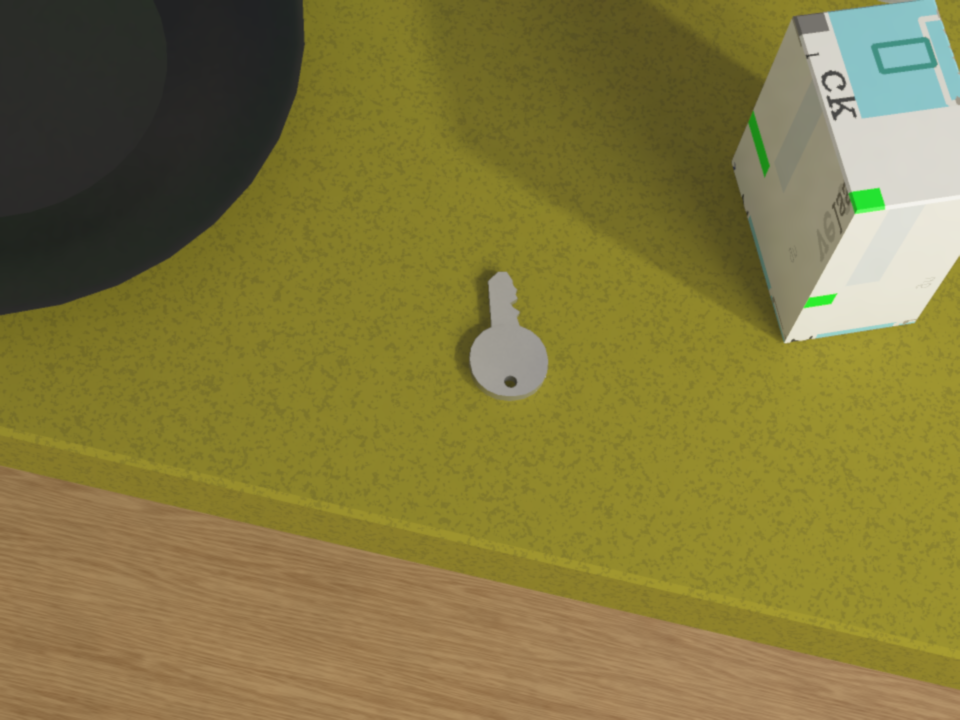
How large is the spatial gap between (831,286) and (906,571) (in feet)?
0.29

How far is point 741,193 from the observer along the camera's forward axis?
0.69 metres

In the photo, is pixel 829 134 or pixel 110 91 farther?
pixel 110 91

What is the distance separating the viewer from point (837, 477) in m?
0.66

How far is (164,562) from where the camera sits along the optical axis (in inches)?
63.56

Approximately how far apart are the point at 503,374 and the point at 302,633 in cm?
97.5

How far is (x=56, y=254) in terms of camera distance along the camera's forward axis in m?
0.65

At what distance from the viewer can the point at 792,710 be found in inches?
63.67

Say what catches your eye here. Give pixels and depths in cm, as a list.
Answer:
- key (507, 348): 66.1 cm

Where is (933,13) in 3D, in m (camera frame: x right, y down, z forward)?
(0.130, -0.099, 0.627)

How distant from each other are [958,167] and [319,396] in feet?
0.65

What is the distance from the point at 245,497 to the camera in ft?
2.11

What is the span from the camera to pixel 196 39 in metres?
0.69

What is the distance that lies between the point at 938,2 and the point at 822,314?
0.14 m

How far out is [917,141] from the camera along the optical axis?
60.9 cm

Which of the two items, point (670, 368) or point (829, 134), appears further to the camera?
point (670, 368)

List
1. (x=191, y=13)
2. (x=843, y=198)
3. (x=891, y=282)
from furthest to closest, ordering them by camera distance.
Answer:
(x=191, y=13) → (x=891, y=282) → (x=843, y=198)

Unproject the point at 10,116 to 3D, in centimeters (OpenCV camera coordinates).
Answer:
(-14.5, -7.5, 67.6)
